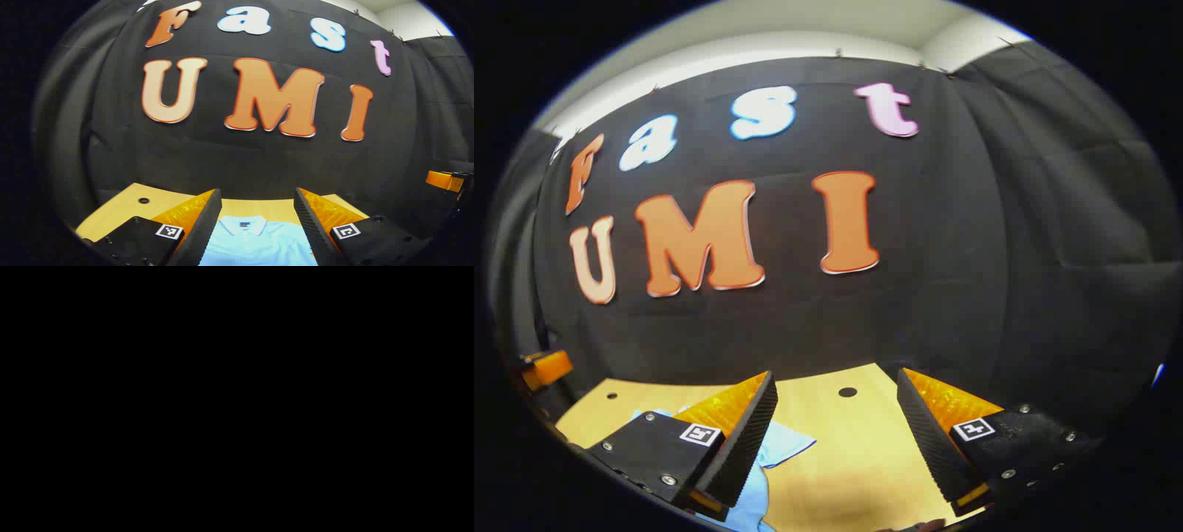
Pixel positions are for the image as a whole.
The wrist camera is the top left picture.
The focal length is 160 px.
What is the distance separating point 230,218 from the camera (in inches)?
20.29

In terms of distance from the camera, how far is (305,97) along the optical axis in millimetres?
554

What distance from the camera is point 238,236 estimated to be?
1.337ft

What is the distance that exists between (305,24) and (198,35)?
1.739 feet

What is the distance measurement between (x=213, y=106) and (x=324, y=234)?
22.91 inches

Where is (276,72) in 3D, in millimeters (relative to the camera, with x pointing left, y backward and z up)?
(-153, -553, 279)

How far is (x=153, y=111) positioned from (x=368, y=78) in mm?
1070

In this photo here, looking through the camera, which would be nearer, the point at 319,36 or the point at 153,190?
the point at 319,36

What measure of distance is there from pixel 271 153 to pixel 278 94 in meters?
0.264

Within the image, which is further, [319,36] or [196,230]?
[319,36]

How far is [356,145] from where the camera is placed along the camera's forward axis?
54.5 centimetres

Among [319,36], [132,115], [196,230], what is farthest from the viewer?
[132,115]

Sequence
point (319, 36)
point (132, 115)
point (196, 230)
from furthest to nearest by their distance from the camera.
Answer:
point (132, 115)
point (319, 36)
point (196, 230)

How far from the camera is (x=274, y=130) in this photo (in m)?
0.580

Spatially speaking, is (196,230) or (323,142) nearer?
(196,230)

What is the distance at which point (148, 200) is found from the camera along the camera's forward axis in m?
0.567

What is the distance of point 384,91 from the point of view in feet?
1.639

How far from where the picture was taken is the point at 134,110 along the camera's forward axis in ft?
2.099

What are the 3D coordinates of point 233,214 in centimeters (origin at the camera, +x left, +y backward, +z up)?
(2.6, -54.7, -37.8)

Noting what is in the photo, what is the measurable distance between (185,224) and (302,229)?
1.789ft

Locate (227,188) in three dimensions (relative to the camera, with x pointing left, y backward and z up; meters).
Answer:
(0.050, -0.645, -0.285)

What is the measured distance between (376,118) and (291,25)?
68.6 cm

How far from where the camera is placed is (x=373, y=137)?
0.531 metres
